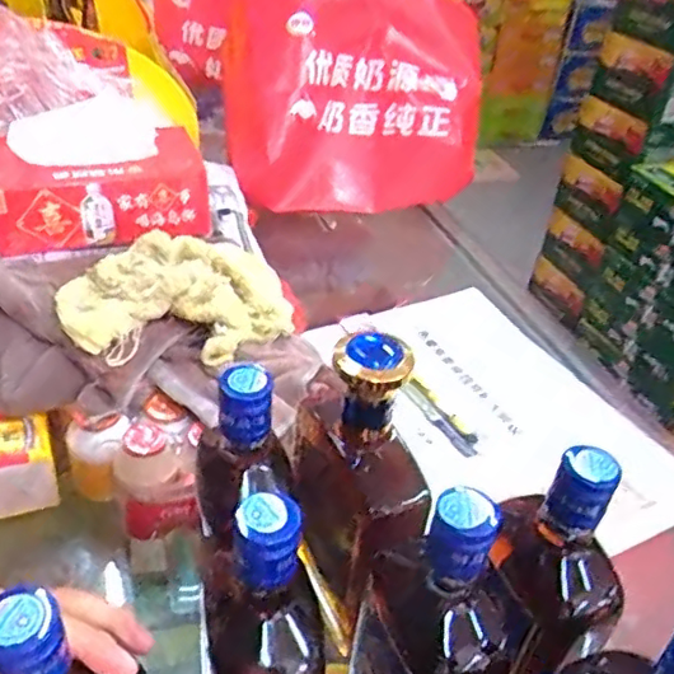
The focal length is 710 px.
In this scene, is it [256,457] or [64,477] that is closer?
[256,457]

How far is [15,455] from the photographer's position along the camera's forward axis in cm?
51.5

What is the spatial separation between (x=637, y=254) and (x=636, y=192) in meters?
0.226

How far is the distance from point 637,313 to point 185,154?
172.2 cm

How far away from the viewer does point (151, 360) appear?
53.7 centimetres

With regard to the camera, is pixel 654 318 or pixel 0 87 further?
pixel 654 318

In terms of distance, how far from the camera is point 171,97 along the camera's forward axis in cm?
81.0

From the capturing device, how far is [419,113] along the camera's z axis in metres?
0.931

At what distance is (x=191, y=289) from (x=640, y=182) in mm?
2009

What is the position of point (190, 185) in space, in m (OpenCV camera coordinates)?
(-0.132, -0.137, 0.640)

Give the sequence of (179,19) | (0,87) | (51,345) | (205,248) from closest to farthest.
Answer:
(51,345) < (205,248) < (0,87) < (179,19)

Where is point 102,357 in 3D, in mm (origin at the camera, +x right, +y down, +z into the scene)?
(-171, 15, 517)

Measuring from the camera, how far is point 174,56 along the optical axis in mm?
1238

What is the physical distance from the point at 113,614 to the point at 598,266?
86.56 inches

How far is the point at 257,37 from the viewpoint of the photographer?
89.5cm

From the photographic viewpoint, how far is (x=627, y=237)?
2174mm

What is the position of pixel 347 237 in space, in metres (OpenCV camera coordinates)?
(0.018, -0.169, 1.203)

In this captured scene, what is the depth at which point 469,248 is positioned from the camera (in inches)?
39.76

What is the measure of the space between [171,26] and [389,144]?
492 mm

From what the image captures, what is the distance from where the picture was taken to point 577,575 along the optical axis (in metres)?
0.364

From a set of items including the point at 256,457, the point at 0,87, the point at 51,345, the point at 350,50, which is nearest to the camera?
the point at 256,457

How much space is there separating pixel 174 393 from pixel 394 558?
0.228m

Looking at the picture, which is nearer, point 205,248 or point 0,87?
point 205,248
